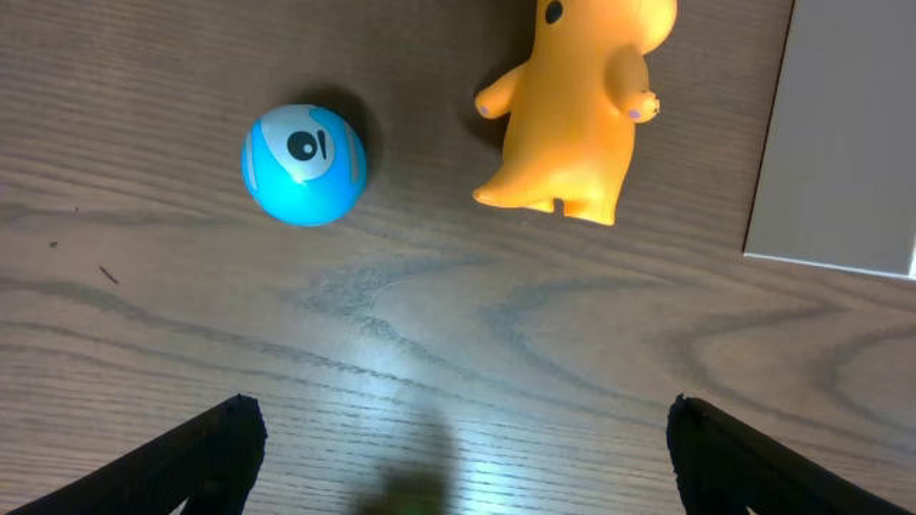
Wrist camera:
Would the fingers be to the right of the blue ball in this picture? Yep
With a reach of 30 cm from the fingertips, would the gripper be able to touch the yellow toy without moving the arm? Yep
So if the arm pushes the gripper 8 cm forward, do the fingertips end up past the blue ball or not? Nope
